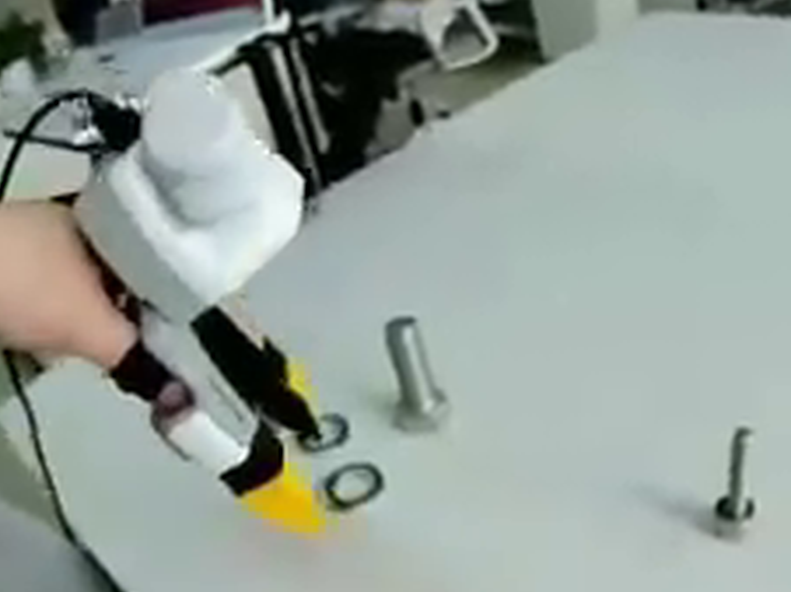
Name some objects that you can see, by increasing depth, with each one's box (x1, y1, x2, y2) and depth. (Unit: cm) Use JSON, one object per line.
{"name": "metal ring", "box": [322, 462, 385, 511], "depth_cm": 39.8}
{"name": "metal bolt", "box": [385, 315, 448, 431], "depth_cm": 41.5}

